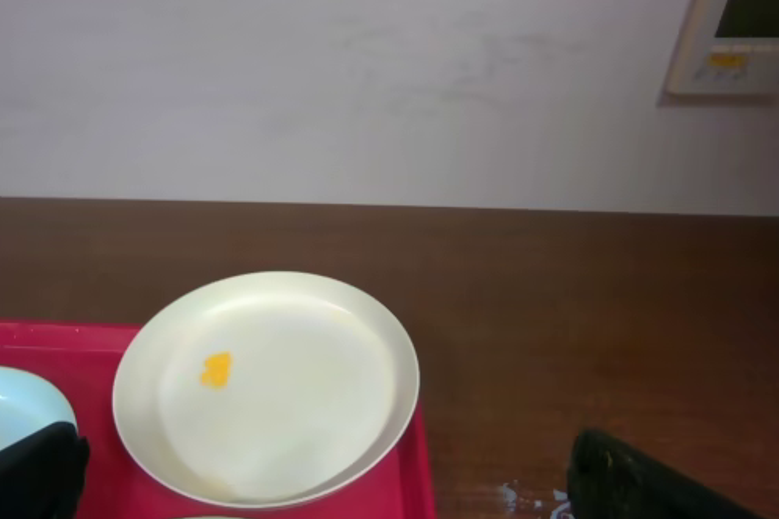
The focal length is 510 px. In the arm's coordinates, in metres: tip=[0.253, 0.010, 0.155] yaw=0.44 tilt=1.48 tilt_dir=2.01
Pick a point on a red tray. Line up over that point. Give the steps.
Red tray: pixel (378, 515)
Spot straight below the gripper: below the image
Gap right in the image ≈ 0.028 m
Gap up in the image ≈ 0.100 m
Image right, in the arm's axes = (cos(yaw), sin(yaw)) = (cos(0.44), sin(0.44)) = (0.905, 0.426)
Image up, in the arm's axes = (-sin(yaw), cos(yaw)) = (-0.426, 0.905)
Move = gap right × image right + gap up × image up = 0.028 × (0.905, 0.426) + 0.100 × (-0.426, 0.905) = (-0.017, 0.102) m
New position = tip + move = (0.253, 0.010) + (-0.017, 0.102) = (0.236, 0.112) m
Length of the move = √((-0.017)² + 0.102²) = 0.103 m
Lined up before the move (within 0.02 m)? 0.103 ≥ 0.02, so no
